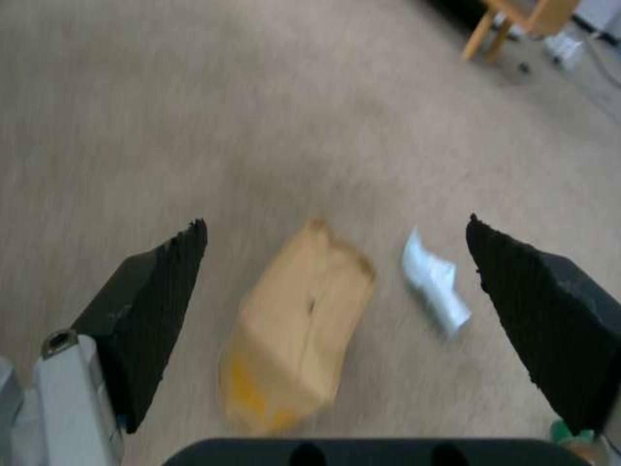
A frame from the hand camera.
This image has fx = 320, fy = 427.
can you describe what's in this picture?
a robot gripper with two dark fingers is held over a beige carpet, with a crumpled brown paper item and a shiny silvery scrap lying between the fingers.

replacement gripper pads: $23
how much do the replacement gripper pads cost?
they cost $23.

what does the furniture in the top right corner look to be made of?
it looks like it's made of light wood.

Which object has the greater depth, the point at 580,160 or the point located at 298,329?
Looks like the point at 580,160.

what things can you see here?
there's a brown paper item, a silvery scrap, two black gripper fingers, carpet, and some wooden furniture legs in the back.

